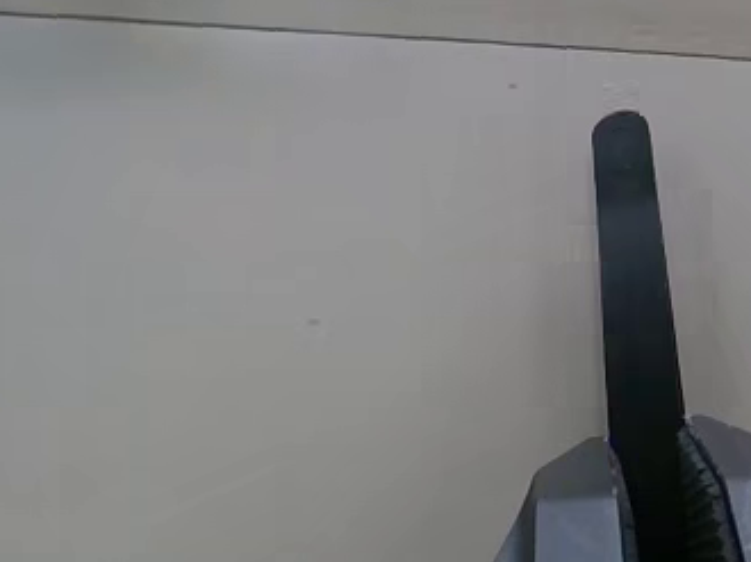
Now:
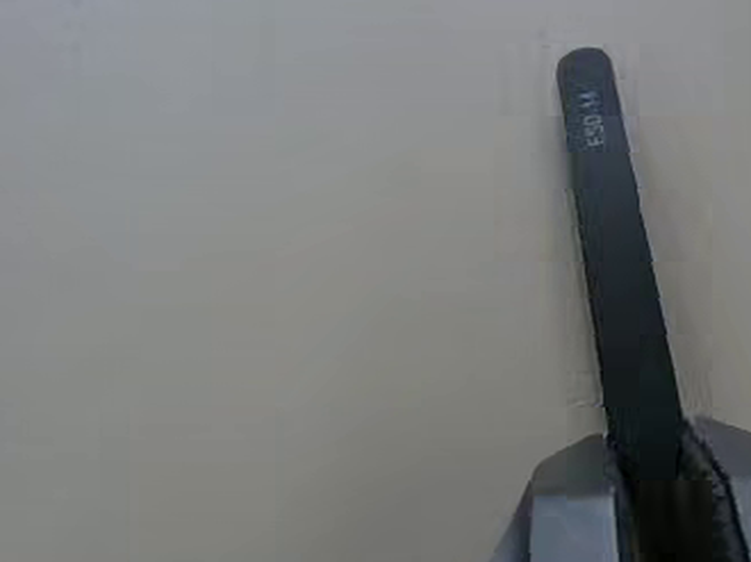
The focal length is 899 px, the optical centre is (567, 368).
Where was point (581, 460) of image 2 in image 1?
on the gripper
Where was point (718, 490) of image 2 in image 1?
on the gripper
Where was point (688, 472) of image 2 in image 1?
on the gripper
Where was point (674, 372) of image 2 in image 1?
moved
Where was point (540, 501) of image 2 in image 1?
on the gripper
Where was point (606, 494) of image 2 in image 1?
on the gripper
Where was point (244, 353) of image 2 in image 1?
out of view
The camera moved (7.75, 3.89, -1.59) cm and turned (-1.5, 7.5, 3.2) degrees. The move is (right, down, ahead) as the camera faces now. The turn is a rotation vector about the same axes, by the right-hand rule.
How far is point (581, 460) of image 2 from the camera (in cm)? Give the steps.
Match in image 1: it moves with the camera, so can't triangulate
Depth ≈ 9.1 cm
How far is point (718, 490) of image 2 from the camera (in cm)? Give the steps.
Match in image 1: it moves with the camera, so can't triangulate
Depth ≈ 7.8 cm
